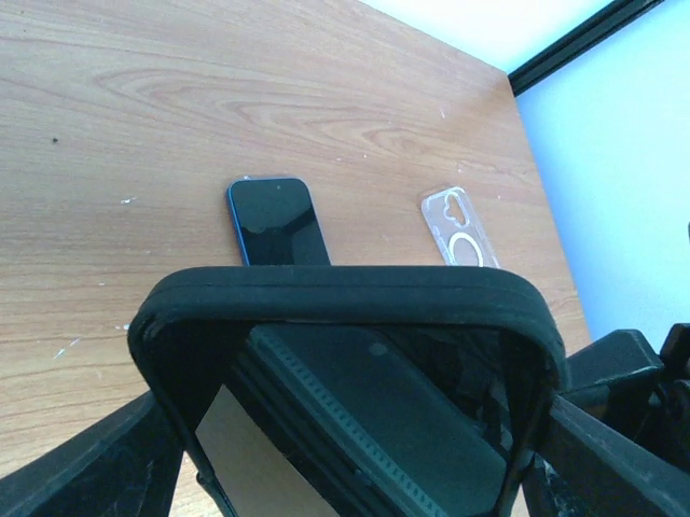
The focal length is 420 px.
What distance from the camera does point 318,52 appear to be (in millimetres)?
427

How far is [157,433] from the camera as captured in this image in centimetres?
7.1

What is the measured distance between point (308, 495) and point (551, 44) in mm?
761

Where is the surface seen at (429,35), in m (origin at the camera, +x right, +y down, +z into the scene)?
(0.121, -0.310, 0.577)

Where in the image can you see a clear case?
[458,226]

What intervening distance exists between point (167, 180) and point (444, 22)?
47.0cm

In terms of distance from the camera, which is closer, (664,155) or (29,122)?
(29,122)

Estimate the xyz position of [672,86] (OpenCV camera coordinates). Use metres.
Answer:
(0.441, -0.231, 0.557)

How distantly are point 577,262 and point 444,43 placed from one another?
1.256ft

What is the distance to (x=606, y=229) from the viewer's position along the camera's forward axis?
2.021ft

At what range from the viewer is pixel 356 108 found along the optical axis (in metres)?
0.435

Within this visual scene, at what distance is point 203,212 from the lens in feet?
0.984

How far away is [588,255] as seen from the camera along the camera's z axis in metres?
0.635

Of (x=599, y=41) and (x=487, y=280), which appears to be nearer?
(x=487, y=280)

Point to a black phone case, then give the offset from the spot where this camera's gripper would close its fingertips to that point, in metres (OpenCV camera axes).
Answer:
(345, 293), offset (-0.001, -0.029, -0.028)

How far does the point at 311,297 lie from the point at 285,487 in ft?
0.198

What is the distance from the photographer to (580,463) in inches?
2.45

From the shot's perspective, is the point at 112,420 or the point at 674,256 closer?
the point at 112,420

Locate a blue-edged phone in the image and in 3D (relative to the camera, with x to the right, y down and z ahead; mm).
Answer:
[278, 221], at (-48, -30, 326)

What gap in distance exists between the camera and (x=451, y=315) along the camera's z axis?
0.063 metres
